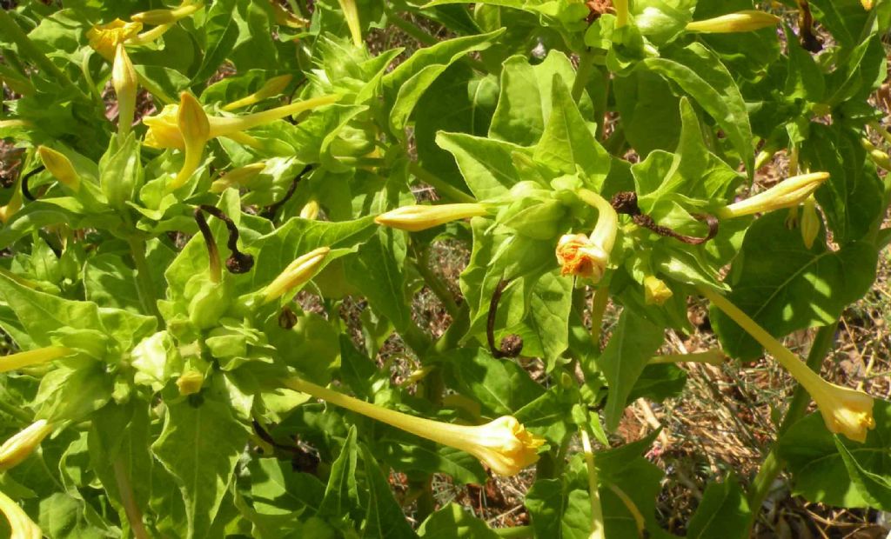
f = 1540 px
Along the viewing direction, how far away is the green stem at pixel 787,422?
Answer: 13.7 in.
How far does the camera sit from the green leaf at pixel 789,282?
Answer: 13.1 in.
Tell me how far into the scene the flower tube at pixel 472,440 sits, measured from the camera.
Answer: 9.9 in.
Estimate the extra distance from the camera to point 864,251 compared with point 65,378.
Answer: 2.8 in.
Tell me how far into the scene the unopened flower bud at pixel 429,216 sits, measured from the camera.
Answer: 9.9 in.
what is distance of point 105,275 to the camera
Answer: 11.3 in.
